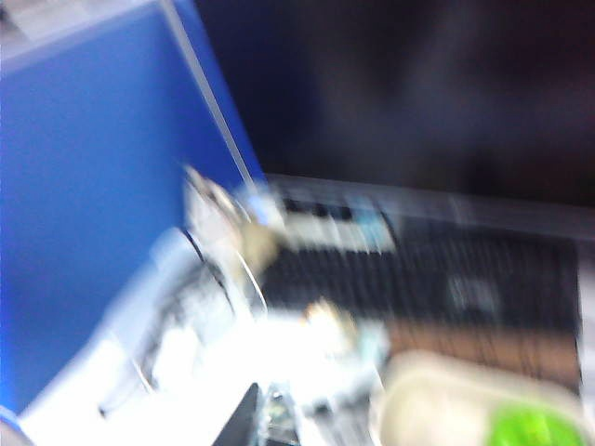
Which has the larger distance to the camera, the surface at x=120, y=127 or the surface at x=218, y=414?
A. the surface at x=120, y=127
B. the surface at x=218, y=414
A
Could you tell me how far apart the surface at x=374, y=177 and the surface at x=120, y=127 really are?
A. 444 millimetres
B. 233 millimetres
A
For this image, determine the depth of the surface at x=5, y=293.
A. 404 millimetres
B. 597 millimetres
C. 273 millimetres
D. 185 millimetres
B
